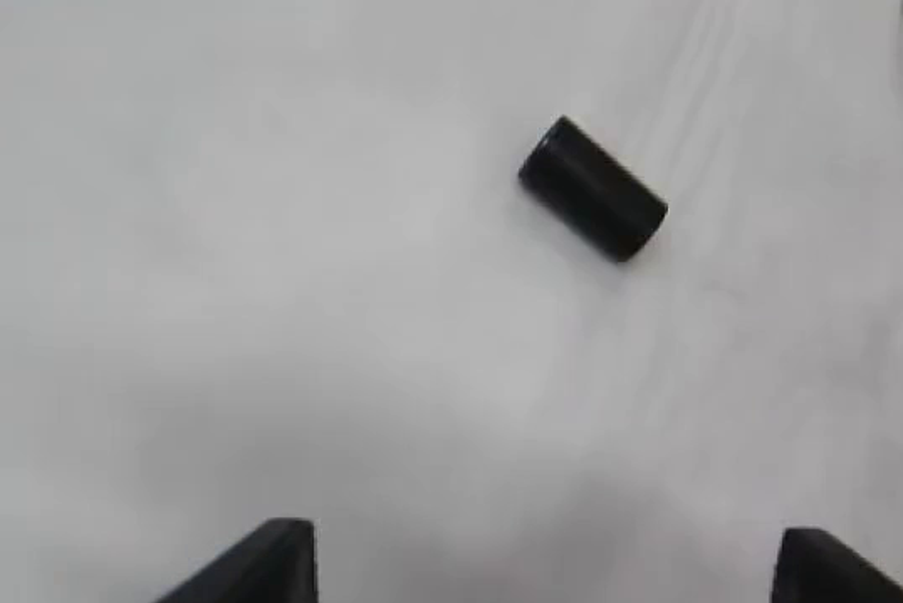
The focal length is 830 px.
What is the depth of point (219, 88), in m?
0.182
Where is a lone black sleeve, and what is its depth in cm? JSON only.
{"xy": [591, 190], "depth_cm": 19.4}
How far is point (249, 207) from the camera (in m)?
0.181
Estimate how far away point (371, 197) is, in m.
0.190
